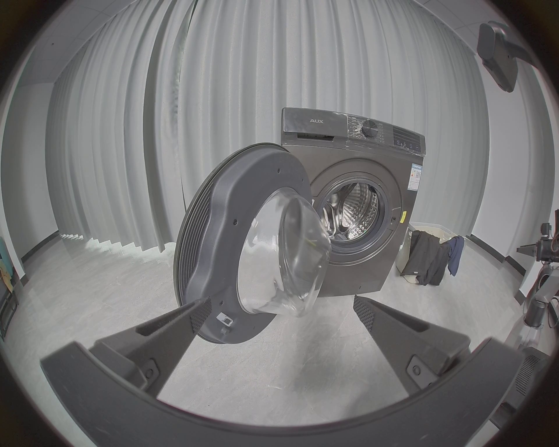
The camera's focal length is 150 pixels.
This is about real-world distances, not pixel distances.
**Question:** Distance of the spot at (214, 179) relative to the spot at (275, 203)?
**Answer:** ~10.6cm

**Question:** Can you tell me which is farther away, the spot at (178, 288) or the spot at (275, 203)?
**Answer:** Looks like the spot at (275, 203).

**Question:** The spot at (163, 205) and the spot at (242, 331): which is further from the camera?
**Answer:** That's the spot at (163, 205).

